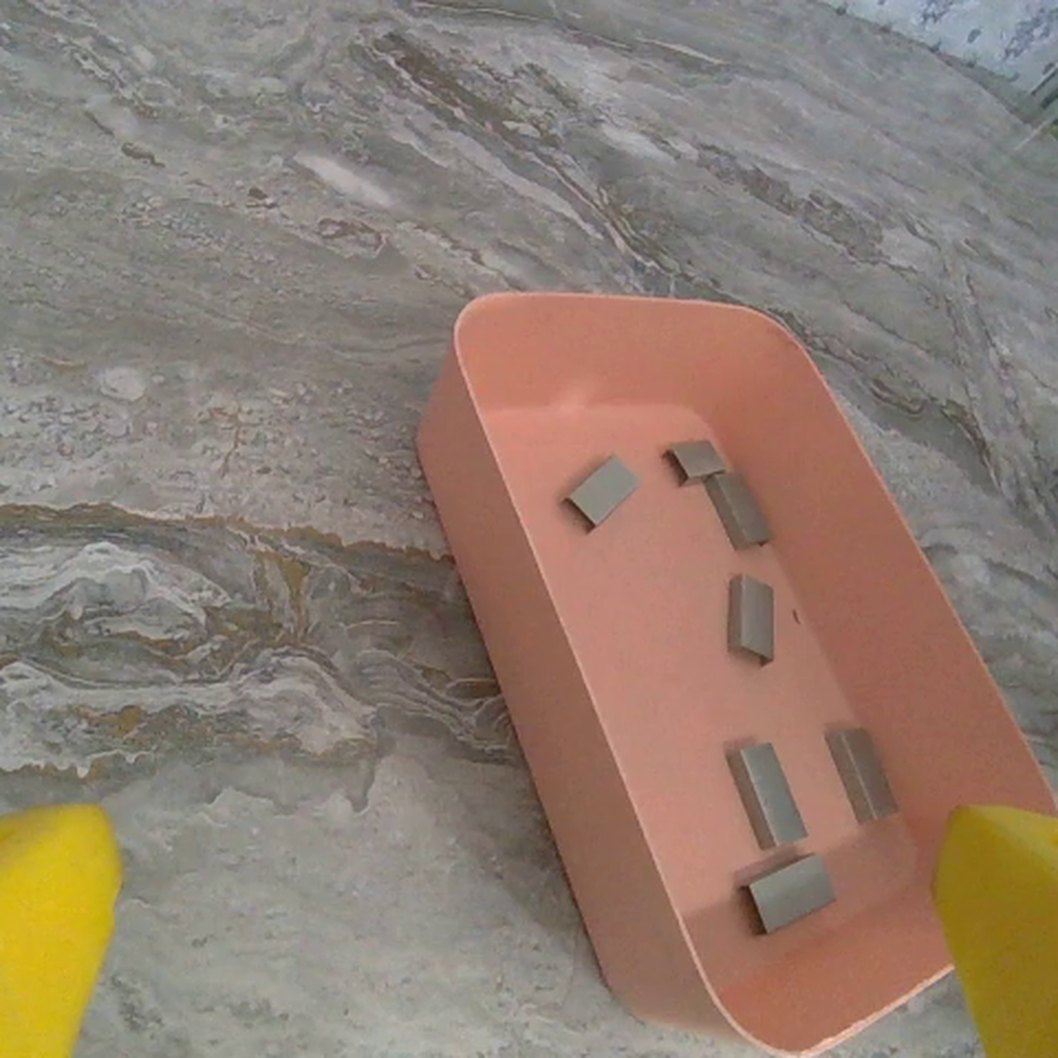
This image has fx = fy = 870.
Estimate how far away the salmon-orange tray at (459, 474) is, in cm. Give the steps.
Physical span ~ 18.2 cm
Opposite edges: (606, 295), (877, 1017)
Apparent span = sqrt((877 - 606)**2 + (1017 - 295)**2) = 771 px
Depth = focal length * physical span / apparent span = 870 * 18.2 / 771 = 20.5 cm
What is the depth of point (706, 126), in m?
0.421
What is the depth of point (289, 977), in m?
0.165
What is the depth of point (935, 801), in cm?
24.6
